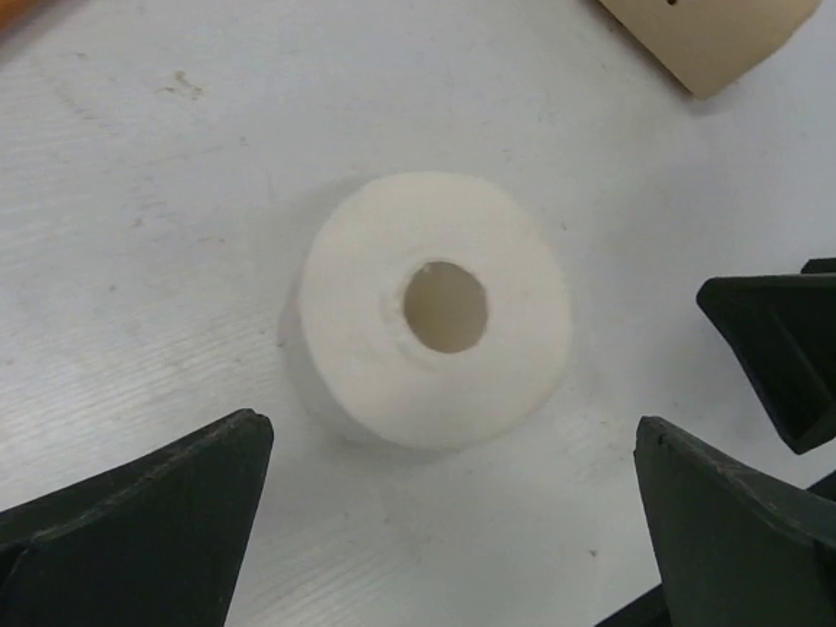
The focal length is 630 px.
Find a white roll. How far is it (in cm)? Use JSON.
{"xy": [425, 329], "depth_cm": 24.8}
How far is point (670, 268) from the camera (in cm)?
40.6
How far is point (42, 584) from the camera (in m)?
0.072
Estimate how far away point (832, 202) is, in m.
0.467
